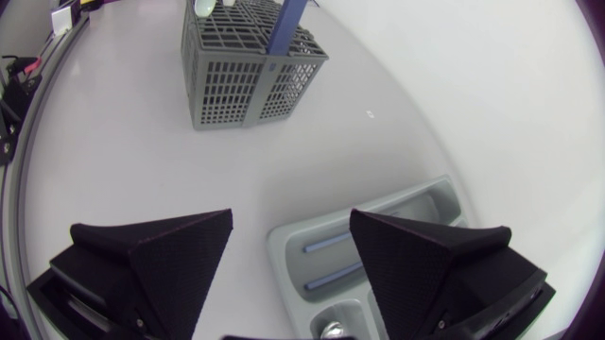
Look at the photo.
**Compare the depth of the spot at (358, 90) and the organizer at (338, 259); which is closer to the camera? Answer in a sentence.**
Pretty sure it's the organizer at (338, 259).

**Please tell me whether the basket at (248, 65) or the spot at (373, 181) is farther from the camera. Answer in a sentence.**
The spot at (373, 181) is farther.

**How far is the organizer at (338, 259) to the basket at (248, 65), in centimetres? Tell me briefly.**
Straight line: 24 centimetres.

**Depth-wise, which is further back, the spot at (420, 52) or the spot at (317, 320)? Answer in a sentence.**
The spot at (420, 52) is deeper.

